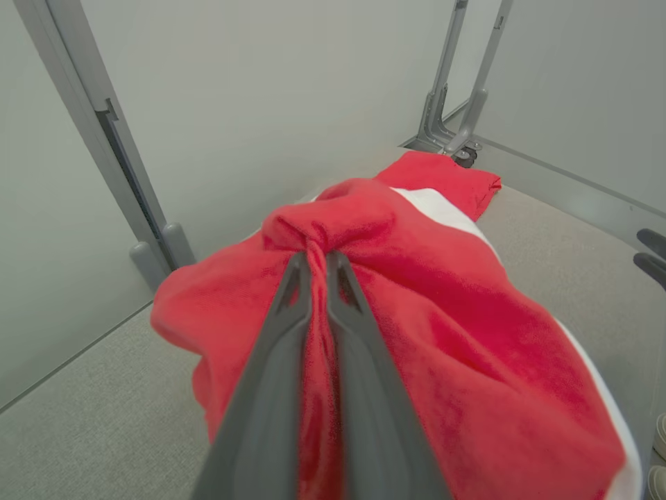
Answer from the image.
- spatial distance the surface at [94, 313] to the surface at [369, 142]: 829 mm.
- farther from lens, the surface at [282, 157] or the surface at [94, 313]: The surface at [282, 157].
- the surface at [369, 142] rearward offset from the surface at [148, 141]: 496 mm.
- distant one of the surface at [23, 188], the surface at [14, 365]: The surface at [14, 365].
- est. distance the surface at [217, 218] to the surface at [23, 188]: 352 mm.
- depth reading for the surface at [217, 218]: 747 mm.
